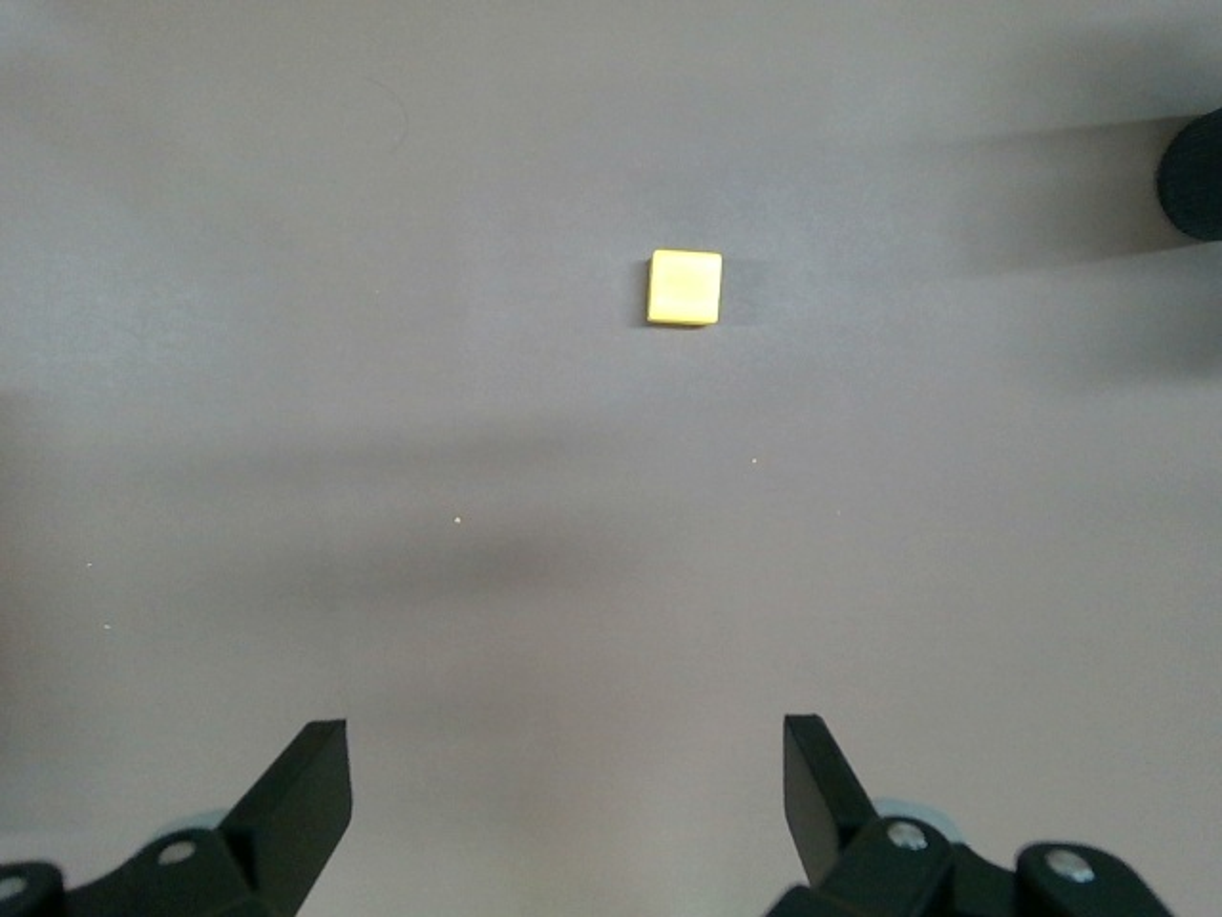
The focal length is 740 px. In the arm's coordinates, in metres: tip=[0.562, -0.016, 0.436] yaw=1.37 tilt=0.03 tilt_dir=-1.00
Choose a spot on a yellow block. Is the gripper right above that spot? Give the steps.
Yellow block: pixel (684, 277)
Where the gripper would land: (610, 459)
Offset right in the picture ≈ 0.056 m
Offset up in the picture ≈ 0.138 m
Picture right, in the arm's axes = (cos(yaw), sin(yaw)) = (cos(1.37), sin(1.37)) = (0.199, 0.980)
Picture up, in the arm's axes = (-sin(yaw), cos(yaw)) = (-0.980, 0.199)
Move = offset right · picture right + offset up · picture up = 0.056 · (0.199, 0.980) + 0.138 · (-0.980, 0.199) = (-0.124, 0.082) m
New position = tip + move = (0.562, -0.016) + (-0.124, 0.082) = (0.438, 0.066) m
Length of the move = √((-0.124)² + 0.082²) = 0.149 m
Lined up (within 0.02 m)? 0.149 ≥ 0.02, so no
